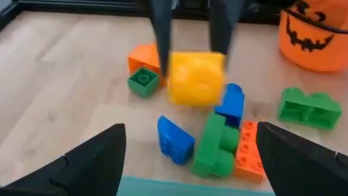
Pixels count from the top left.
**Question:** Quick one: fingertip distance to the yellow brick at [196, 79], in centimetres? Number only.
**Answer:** 3

